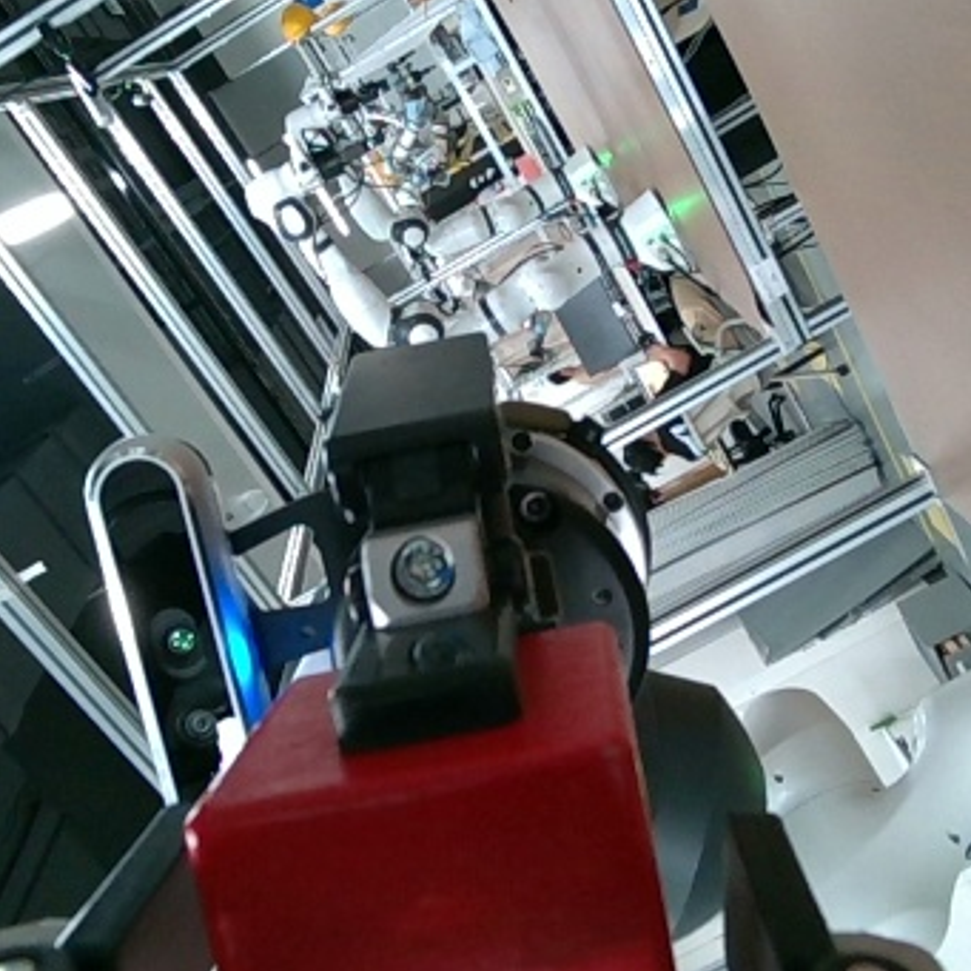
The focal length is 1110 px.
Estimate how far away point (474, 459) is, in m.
0.159
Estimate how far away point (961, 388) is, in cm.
120.7
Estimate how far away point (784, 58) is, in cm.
117.1
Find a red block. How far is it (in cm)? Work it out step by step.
Pixel: (439, 932)
Opposite edges: (214, 948), (655, 872)
Apparent size = sqrt((655 - 214)**2 + (948 - 872)**2) = 448 px
Actual size ~ 5.3 cm
Distance from the camera = focal length * actual size / apparent size = 1110 * 5.3 / 448 = 13.1 cm
